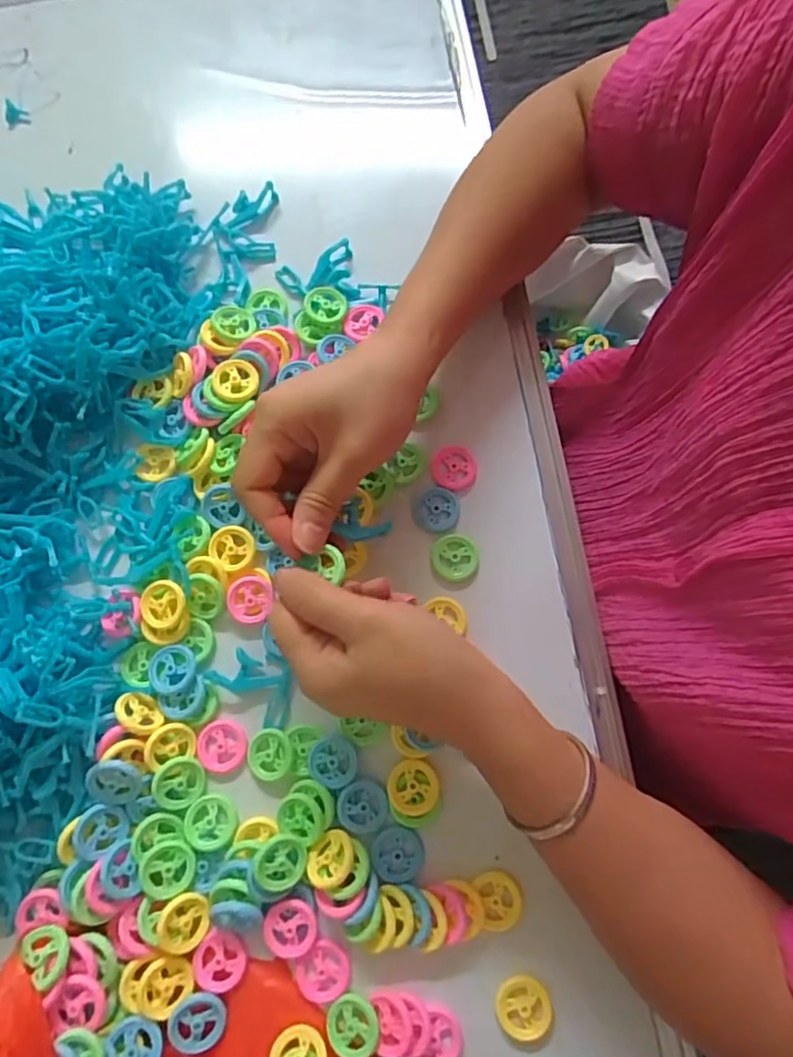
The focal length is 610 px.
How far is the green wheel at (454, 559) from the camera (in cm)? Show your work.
Endpoints: (454, 533), (454, 585)
Physical span ≈ 3.3 cm
Span in pixels = 585 − 533 = 52 px
Distance from the camera = focal length × physical span / span in pixels = 610 × 3.3 / 52 = 38.7 cm
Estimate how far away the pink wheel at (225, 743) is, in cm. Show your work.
Endpoints: (221, 718), (221, 776)
Physical span ≈ 3.4 cm
Span in pixels = 776 − 718 = 58 px
Distance from the camera = focal length × physical span / span in pixels = 610 × 3.4 / 58 = 35.8 cm
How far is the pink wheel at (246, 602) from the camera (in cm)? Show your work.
Endpoints: (249, 573), (249, 625)
Physical span ≈ 3.3 cm
Span in pixels = 625 − 573 = 52 px
Distance from the camera = focal length × physical span / span in pixels = 610 × 3.3 / 52 = 38.7 cm
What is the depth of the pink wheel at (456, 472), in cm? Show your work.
Endpoints: (454, 445), (454, 493)
Physical span ≈ 3.1 cm
Span in pixels = 493 − 445 = 48 px
Distance from the camera = focal length × physical span / span in pixels = 610 × 3.1 / 48 = 39.4 cm
